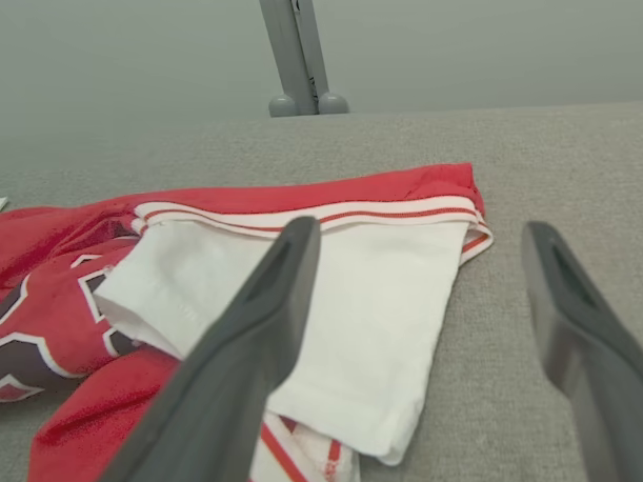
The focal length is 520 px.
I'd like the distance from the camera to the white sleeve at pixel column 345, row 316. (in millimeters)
That's 214 mm.
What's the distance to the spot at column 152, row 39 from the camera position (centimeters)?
Roughly 71.0 cm.
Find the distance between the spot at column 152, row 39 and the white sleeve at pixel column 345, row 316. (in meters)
0.621 m
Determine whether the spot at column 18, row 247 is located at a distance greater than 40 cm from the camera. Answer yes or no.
no
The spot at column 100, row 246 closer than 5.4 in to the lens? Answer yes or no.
no
